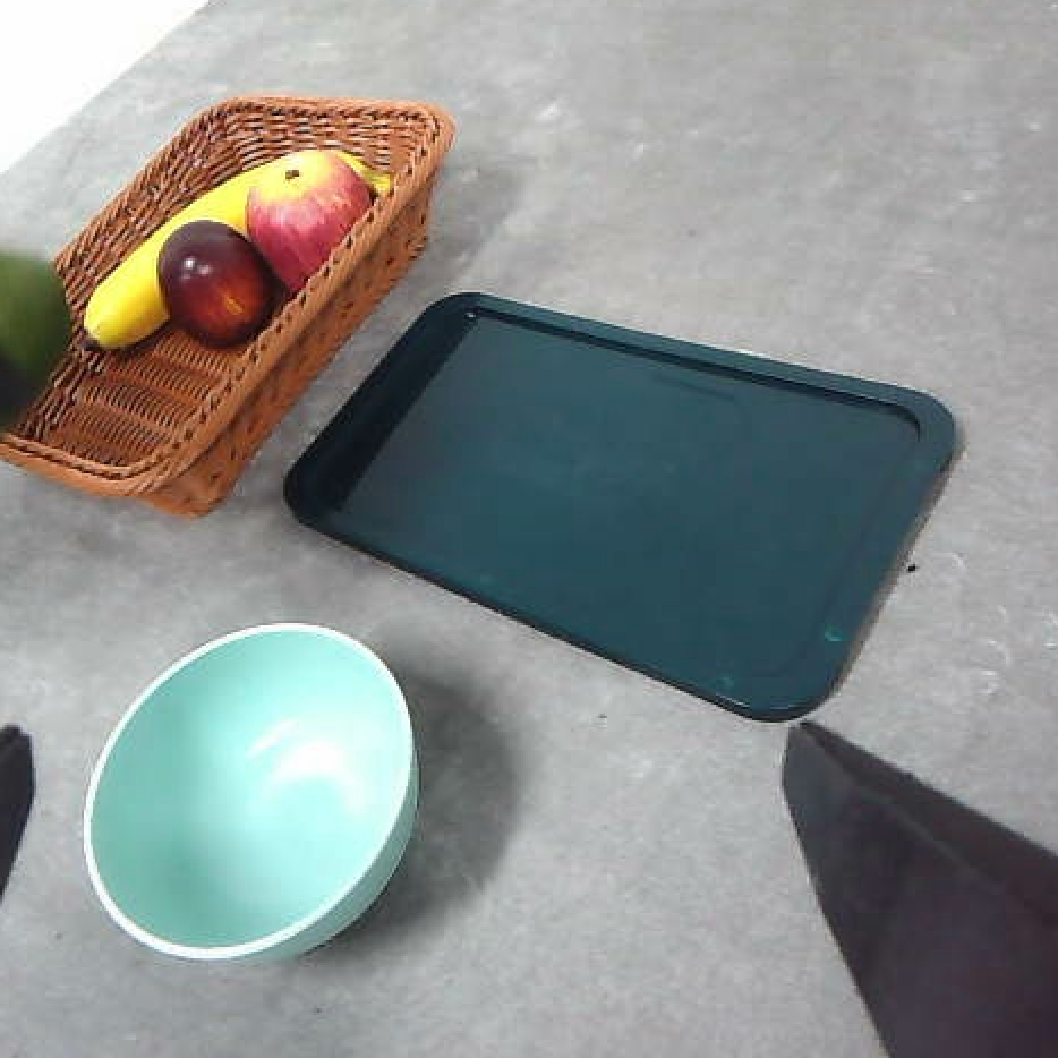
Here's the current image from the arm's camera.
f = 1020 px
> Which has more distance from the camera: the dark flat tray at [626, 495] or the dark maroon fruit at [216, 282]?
dark maroon fruit
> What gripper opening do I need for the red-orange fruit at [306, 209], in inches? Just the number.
2.5
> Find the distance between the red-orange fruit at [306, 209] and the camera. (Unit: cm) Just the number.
53.2
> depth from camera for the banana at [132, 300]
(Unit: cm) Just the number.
57.1
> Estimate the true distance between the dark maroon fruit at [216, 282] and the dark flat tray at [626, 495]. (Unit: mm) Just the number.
245
